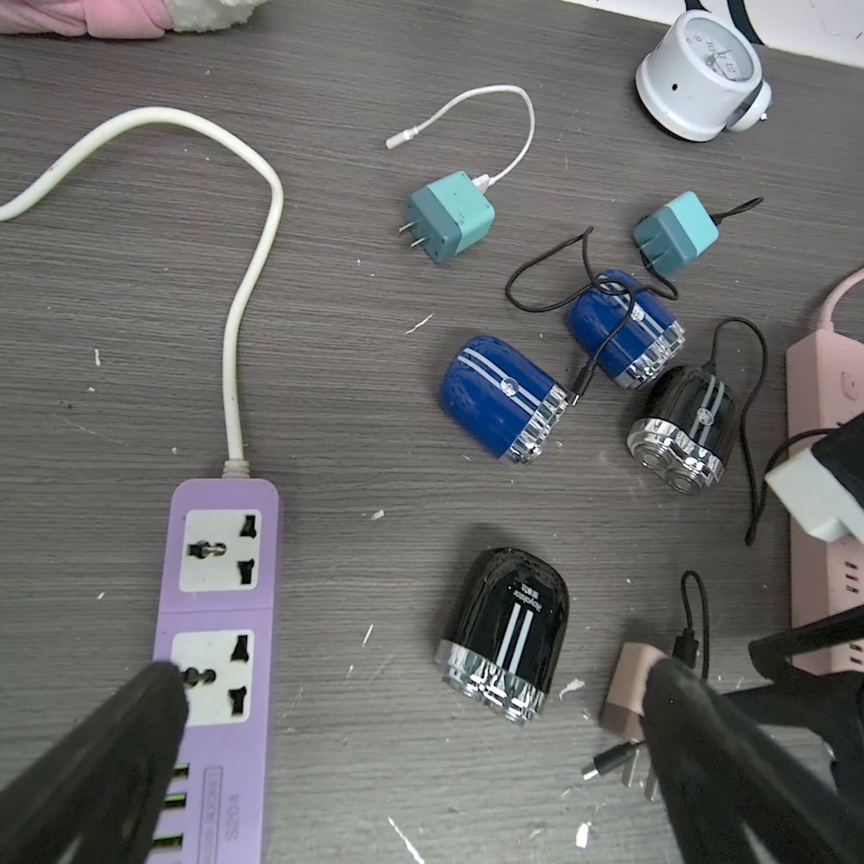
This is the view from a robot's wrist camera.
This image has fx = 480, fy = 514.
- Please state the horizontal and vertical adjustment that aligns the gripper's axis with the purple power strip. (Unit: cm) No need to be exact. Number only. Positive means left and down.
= (+7, +13)
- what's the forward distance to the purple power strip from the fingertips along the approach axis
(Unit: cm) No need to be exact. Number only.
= 4
